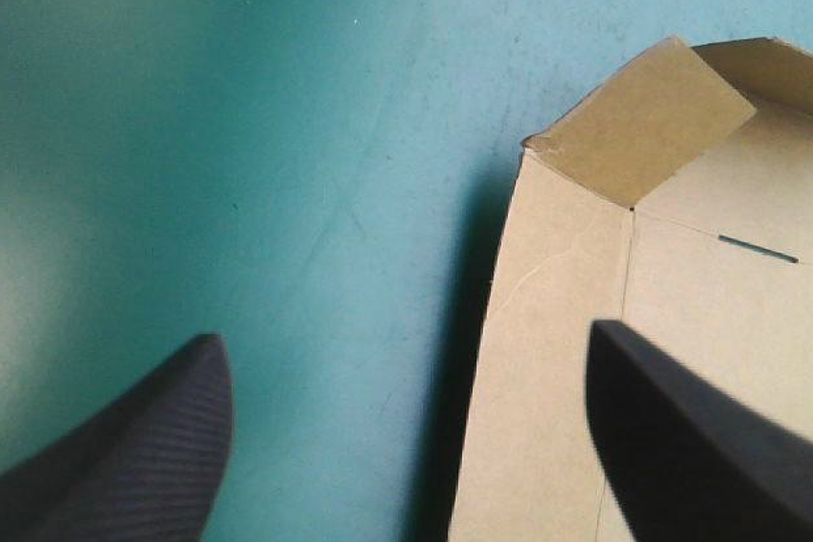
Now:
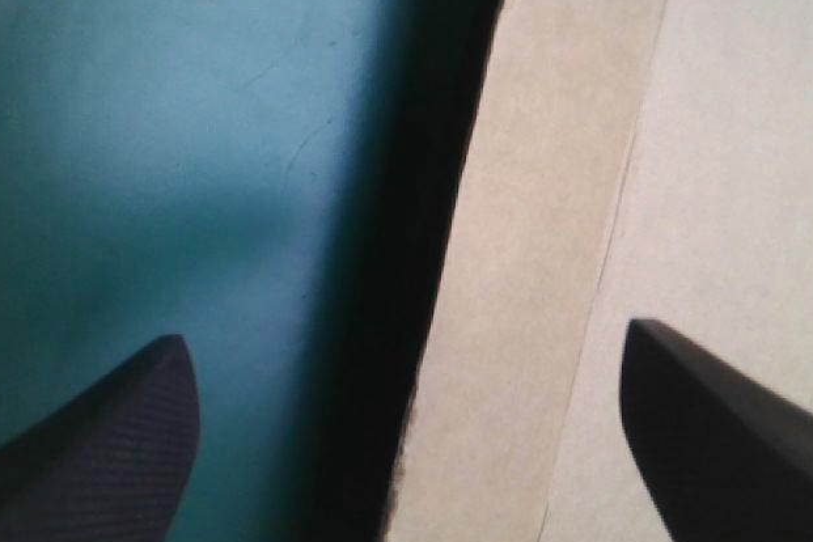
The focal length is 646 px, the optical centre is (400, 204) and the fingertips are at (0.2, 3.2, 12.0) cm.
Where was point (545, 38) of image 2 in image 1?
[519, 330]
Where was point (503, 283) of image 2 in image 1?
[508, 479]
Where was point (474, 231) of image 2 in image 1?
[481, 443]
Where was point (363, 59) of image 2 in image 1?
[421, 346]
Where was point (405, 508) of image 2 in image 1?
out of view
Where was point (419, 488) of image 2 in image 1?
out of view
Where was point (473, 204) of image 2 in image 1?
[478, 428]
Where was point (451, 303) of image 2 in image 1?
[467, 488]
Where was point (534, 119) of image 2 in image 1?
[519, 376]
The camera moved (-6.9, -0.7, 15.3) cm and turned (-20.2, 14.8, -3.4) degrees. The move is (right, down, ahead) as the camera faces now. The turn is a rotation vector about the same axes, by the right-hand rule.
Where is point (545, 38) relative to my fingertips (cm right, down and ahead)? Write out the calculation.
Same point in image 1: (519, 330)
Lens distortion: small
With the camera's turn undone = (519, 330) rotated by (20.2, -14.8, 3.4) degrees = (348, 100)
Parallax in x = 348 - 545 = -197 px
Pixels from centre = 348 - 400 = -52 px
Depth = (focal length · move right - pixels from centre · move ahead) / parallax = (646 · (-6.9) - (-52) · 15.3) / (-197) = (-4457.4 - (-795.6)) / (-197) = -3661.8 / (-197) = 18.6 cm
Right of the camera = (x - centre x) · depth / focal length = (545 - 400) · 18.6 / 646 = 4.2 cm
Down from the camera = (y - centre y) · depth / focal length = (38 - 204) · 18.6 / 646 = -4.8 cm
From the fingertips = (right, down, depth) - fingertips = (4.2, -4.8, 18.6) - (0.2, 3.2, 12.0) = (4.0, -8.0, 6.6) cm
Between the fingers? no
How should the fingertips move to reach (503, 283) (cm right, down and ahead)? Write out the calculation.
Same point in image 1: (508, 479)
Lens distortion: small
With the camera's turn undone = (508, 479) rotated by (20.2, -14.8, 3.4) degrees = (328, 235)
Parallax in x = 328 - 503 = -175 px
Pixels from centre = 328 - 400 = -72 px
Depth = (focal length · move right - pixels from centre · move ahead) / parallax = (646 · (-6.9) - (-72) · 15.3) / (-175) = (-4457.4 - (-1101.6)) / (-175) = -3355.8 / (-175) = 19.2 cm
Right of the camera = (x - centre x) · depth / focal length = (503 - 400) · 19.2 / 646 = 3.1 cm
Down from the camera = (y - centre y) · depth / focal length = (283 - 204) · 19.2 / 646 = 2.3 cm
From the fingertips = (right, down, depth) - fingertips = (3.1, 2.3, 19.2) - (0.2, 3.2, 12.0) = (2.9, -0.9, 7.2) cm
Between the fingers? no
